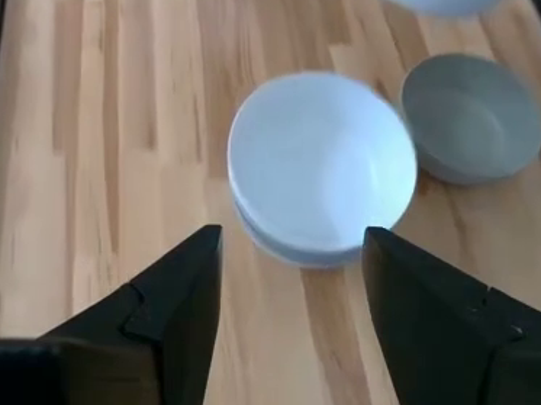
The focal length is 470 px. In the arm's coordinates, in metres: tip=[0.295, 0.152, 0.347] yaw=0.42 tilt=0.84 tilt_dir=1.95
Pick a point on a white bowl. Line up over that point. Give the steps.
White bowl: pixel (331, 202)
Where the gripper would land: (251, 374)
Offset right in the picture ≈ 0.057 m
Offset up in the picture ≈ 0.113 m
Picture right, in the arm's axes = (cos(yaw), sin(yaw)) = (cos(0.42), sin(0.42)) = (0.913, 0.408)
Picture up, in the arm's axes = (-sin(yaw), cos(yaw)) = (-0.408, 0.913)
Move = offset right · picture right + offset up · picture up = 0.057 · (0.913, 0.408) + 0.113 · (-0.408, 0.913) = (0.006, 0.126) m
Target = tip + move = (0.295, 0.152) + (0.006, 0.126) = (0.301, 0.278) m
Length of the move = √(0.006² + 0.126²) = 0.126 m
Lined up before moving (within 0.02 m)? 0.126 ≥ 0.02, so no
